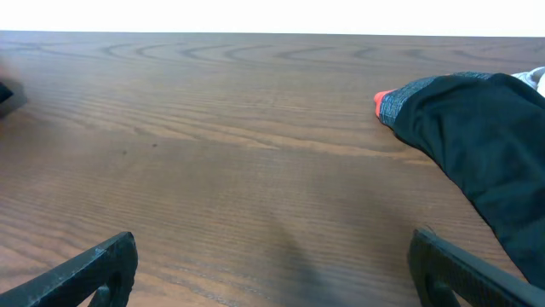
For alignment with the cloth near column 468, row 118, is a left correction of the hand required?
nope
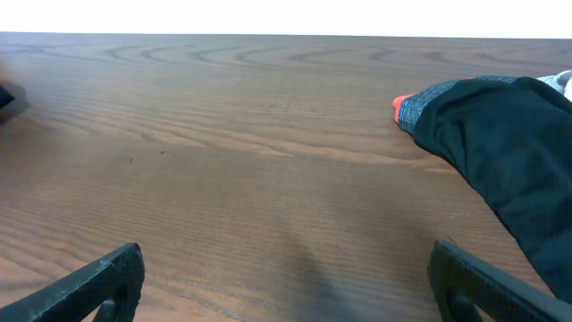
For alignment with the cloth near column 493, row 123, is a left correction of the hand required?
nope
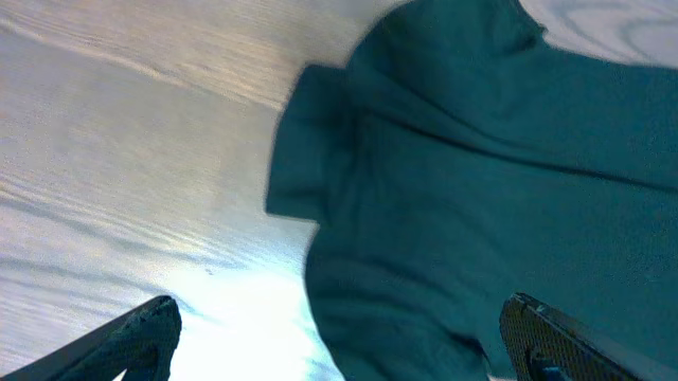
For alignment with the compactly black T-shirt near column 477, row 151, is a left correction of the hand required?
nope
